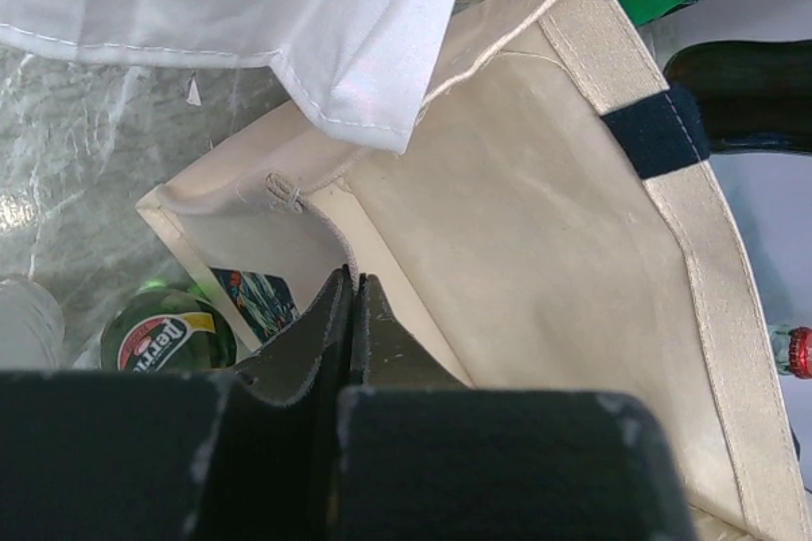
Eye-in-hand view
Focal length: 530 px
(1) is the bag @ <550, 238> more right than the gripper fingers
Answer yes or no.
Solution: yes
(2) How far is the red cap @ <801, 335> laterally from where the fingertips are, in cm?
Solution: right by 23.5
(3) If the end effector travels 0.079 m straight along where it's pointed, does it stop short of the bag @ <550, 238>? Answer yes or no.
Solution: yes
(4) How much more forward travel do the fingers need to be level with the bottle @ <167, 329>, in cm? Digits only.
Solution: 3.2
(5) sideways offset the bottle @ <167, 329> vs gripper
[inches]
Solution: left by 3.6
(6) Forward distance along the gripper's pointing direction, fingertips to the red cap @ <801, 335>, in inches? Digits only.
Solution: 2.1
